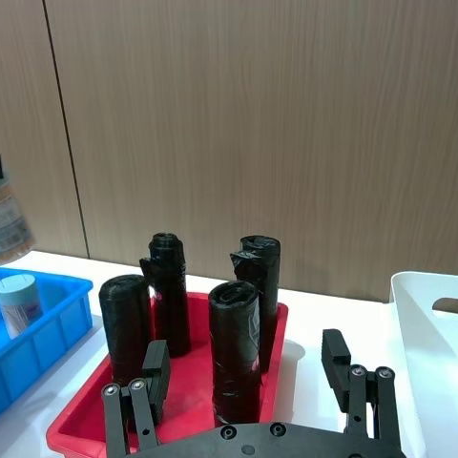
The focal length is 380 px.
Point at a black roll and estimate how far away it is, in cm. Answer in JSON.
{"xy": [233, 301], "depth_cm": 31.8}
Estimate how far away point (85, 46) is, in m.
0.604
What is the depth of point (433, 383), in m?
0.438
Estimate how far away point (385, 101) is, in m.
0.498
